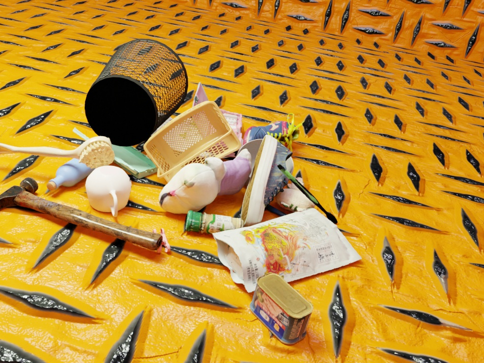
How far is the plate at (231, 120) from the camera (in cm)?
121.1
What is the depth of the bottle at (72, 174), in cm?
97.9
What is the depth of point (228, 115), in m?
1.17
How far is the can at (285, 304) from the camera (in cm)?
72.2
